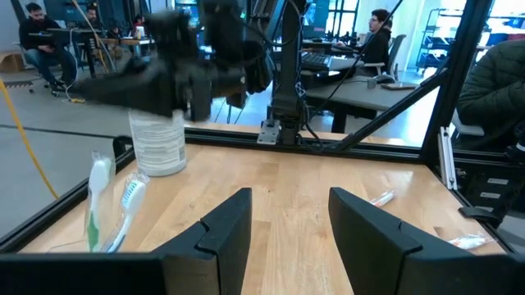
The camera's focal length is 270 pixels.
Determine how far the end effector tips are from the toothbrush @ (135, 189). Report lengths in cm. Something like 17.5 cm.
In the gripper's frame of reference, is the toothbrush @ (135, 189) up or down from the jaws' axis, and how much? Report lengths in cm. Move 5.7 cm down.
